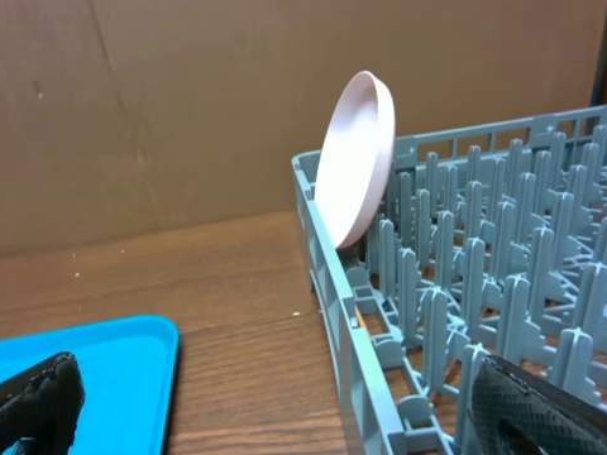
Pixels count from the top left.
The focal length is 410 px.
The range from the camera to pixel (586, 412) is 7 cm.
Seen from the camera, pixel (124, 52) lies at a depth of 51 cm.
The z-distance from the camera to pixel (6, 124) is 53 cm.
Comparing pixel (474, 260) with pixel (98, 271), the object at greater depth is pixel (98, 271).
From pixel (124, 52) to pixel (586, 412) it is 58 cm.
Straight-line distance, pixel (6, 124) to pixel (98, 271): 24 cm.
